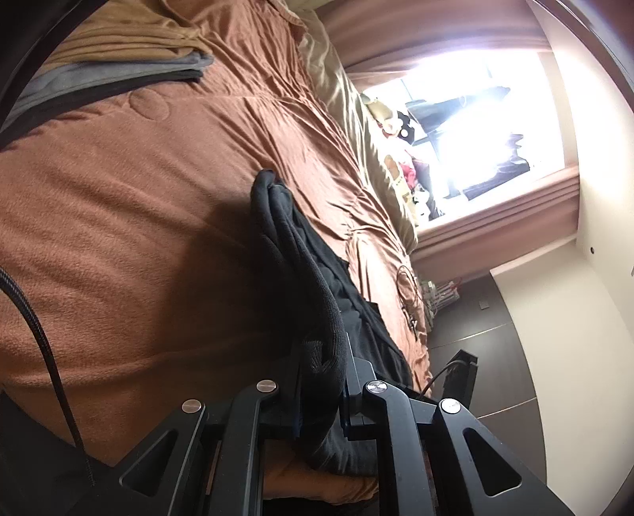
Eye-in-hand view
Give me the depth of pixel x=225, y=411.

About 7.3 centimetres from the camera.

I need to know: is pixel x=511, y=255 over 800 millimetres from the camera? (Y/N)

Y.

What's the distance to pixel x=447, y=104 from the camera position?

Its depth is about 143.8 centimetres.

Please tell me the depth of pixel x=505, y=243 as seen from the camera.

Its depth is about 176.2 centimetres.

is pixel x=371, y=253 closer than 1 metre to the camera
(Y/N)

Y.

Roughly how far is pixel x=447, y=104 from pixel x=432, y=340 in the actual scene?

Somewhere around 205.5 centimetres.

